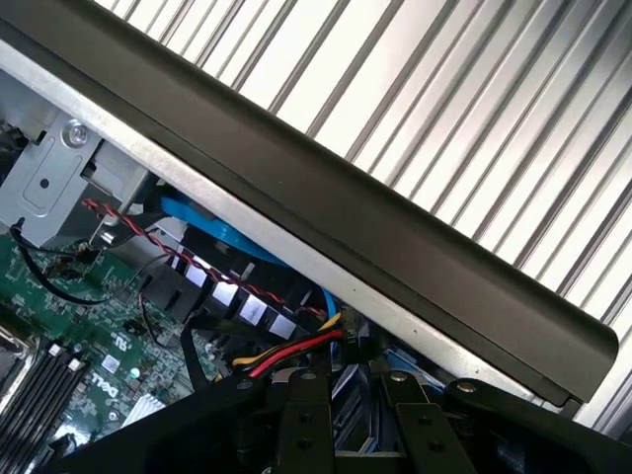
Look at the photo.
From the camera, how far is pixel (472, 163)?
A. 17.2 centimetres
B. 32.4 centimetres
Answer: B. 32.4 centimetres
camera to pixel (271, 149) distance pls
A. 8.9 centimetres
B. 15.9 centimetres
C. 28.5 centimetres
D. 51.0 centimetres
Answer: B. 15.9 centimetres
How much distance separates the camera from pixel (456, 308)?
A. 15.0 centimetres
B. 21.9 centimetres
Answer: A. 15.0 centimetres
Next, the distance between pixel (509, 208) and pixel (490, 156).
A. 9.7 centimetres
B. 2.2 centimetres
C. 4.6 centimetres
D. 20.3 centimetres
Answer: C. 4.6 centimetres
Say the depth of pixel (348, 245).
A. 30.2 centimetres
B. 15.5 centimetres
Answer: B. 15.5 centimetres
